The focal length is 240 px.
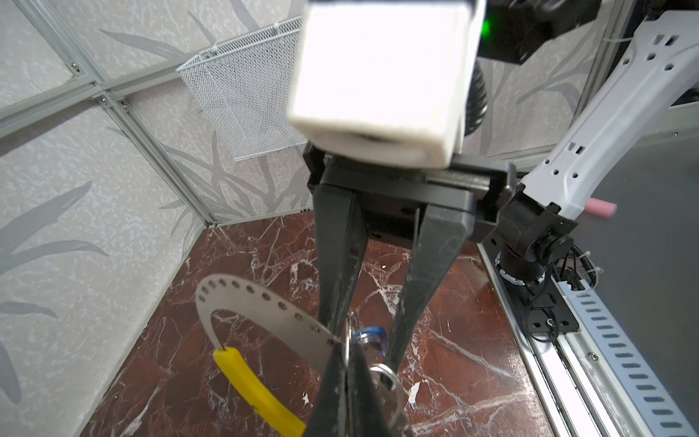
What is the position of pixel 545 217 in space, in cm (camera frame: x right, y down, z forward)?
(23.7, 0.0, 29.4)

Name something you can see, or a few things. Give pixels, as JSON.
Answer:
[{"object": "keyring", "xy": [265, 306]}]

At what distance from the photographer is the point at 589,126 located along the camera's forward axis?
27.6cm

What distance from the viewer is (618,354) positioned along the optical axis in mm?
311

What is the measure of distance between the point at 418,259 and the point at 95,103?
0.765 metres

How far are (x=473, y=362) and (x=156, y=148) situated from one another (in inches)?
32.03

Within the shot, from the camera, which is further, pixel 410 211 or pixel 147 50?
pixel 147 50

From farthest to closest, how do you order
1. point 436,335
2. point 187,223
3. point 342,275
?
point 187,223
point 436,335
point 342,275

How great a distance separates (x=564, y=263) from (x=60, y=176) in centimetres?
91.6

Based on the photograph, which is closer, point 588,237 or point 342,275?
point 342,275

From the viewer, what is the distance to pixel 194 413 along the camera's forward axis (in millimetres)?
386

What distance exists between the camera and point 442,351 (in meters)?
0.363

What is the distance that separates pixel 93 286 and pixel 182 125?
0.373 metres

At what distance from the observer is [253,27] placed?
18.65 inches

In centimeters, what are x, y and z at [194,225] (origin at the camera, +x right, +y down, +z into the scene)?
(-46.4, 2.4, 73.6)

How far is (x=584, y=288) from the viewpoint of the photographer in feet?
1.224

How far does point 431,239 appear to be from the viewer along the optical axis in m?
0.103

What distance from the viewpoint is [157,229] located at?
63.6cm
